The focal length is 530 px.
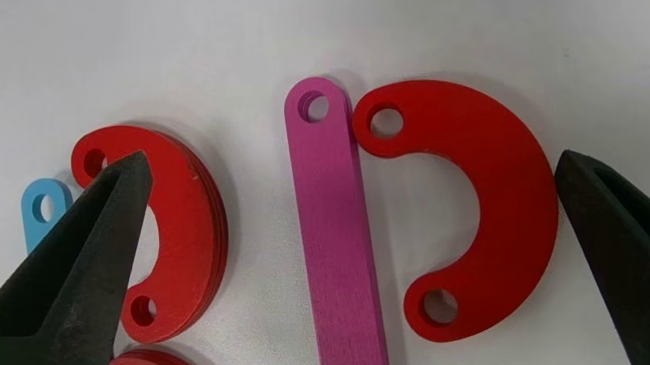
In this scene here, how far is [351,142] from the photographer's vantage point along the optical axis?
14.4 cm

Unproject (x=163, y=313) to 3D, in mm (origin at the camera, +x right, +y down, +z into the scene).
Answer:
(-50, 40, 159)

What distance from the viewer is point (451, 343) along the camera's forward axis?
13.7 centimetres

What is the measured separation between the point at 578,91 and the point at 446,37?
0.118 ft

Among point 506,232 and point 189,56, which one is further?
point 189,56

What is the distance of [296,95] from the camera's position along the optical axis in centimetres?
14.6

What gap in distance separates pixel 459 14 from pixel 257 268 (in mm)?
92

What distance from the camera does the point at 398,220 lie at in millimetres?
143

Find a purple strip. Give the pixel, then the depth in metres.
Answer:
[339,274], 0.141 metres

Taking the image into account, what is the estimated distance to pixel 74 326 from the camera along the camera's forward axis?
3.09 inches

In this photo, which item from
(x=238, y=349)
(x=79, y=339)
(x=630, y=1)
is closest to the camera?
(x=79, y=339)

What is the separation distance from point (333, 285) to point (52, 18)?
0.467 feet

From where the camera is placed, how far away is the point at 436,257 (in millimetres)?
139

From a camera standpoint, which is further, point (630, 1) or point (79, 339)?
point (630, 1)

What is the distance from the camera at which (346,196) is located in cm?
14.2

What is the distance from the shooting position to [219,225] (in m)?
0.157

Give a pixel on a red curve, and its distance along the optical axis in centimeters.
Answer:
[517, 203], 12.8 centimeters

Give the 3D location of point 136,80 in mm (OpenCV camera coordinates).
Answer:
(-63, -34, 175)

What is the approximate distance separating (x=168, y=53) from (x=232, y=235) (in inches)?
2.51
